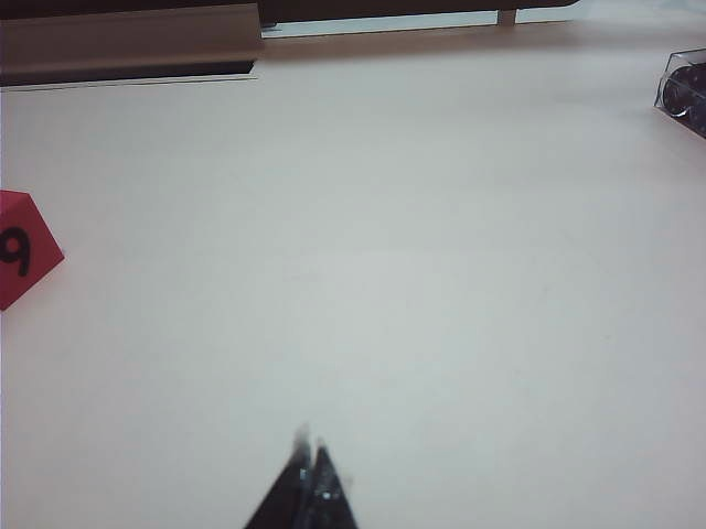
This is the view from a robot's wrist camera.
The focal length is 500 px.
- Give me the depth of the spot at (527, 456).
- 207 mm
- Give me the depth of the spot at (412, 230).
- 336 mm
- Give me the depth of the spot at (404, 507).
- 195 mm
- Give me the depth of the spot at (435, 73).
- 566 mm
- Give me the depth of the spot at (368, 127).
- 467 mm
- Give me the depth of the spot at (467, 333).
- 261 mm
